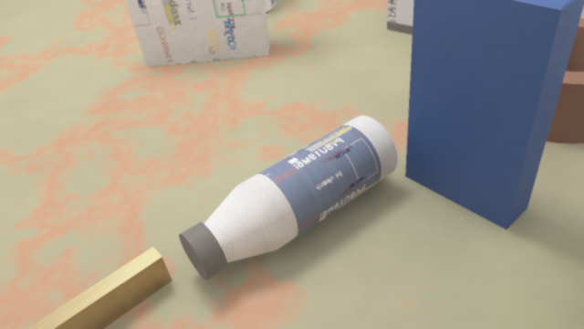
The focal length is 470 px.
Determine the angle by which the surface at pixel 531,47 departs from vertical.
0°.
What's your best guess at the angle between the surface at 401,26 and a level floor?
90°.
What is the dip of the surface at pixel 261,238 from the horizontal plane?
78°.
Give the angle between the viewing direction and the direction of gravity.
51°.
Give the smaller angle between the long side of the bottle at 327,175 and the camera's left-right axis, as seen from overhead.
38°.
